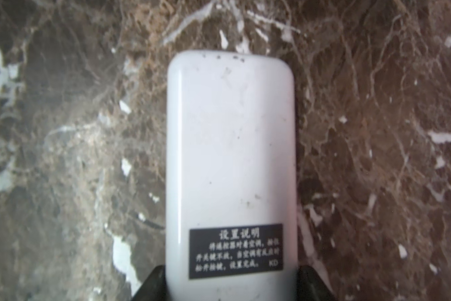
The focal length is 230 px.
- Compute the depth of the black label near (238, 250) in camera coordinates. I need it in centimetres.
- It's 8.6 cm away.
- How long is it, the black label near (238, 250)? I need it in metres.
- 0.036 m, roughly.
